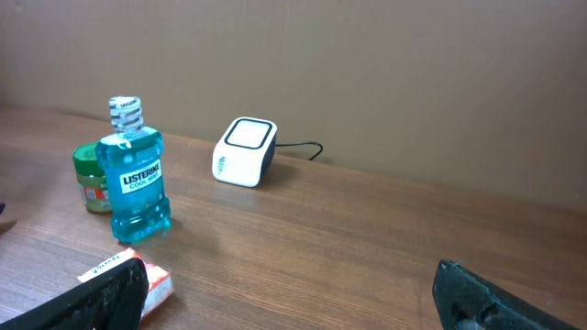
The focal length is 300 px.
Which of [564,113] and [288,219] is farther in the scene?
[564,113]

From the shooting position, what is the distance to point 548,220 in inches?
20.32

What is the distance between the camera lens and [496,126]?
1.810 feet

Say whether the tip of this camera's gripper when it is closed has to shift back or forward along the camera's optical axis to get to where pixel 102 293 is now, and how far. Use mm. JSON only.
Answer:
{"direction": "back", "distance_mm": 22}

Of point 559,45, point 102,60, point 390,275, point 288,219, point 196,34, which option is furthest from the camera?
point 102,60

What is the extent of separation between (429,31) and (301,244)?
0.430m

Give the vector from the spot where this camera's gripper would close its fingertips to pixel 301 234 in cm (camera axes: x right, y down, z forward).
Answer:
(1.5, 6.4, 32.3)

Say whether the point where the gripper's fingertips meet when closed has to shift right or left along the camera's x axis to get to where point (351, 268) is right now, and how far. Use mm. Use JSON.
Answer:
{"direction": "right", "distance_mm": 75}

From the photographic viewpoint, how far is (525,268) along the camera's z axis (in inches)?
15.61

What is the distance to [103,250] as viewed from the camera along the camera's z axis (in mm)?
351

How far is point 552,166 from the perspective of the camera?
554mm

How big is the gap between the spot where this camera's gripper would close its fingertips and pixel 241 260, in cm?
28.2

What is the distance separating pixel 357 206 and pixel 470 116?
0.934ft

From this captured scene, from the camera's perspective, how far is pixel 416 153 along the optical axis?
0.609 metres

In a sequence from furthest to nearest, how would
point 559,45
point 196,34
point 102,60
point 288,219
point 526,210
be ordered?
point 102,60
point 196,34
point 526,210
point 559,45
point 288,219

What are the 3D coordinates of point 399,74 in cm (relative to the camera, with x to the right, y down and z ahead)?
(20.6, -16.9, 56.0)

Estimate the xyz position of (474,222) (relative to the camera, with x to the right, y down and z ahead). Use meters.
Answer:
(0.304, 0.096, 0.487)

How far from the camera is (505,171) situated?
1.898 ft

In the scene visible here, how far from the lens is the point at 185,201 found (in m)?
0.463

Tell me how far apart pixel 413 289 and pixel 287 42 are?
48.2cm

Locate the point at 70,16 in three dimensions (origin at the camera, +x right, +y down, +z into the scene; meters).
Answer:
(-0.515, -0.343, 0.687)

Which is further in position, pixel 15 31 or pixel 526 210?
pixel 15 31

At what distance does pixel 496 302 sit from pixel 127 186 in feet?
1.171

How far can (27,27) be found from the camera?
0.727m

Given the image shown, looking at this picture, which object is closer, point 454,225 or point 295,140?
point 454,225

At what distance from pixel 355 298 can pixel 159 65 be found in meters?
0.636

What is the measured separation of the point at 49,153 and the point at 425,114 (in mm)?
727
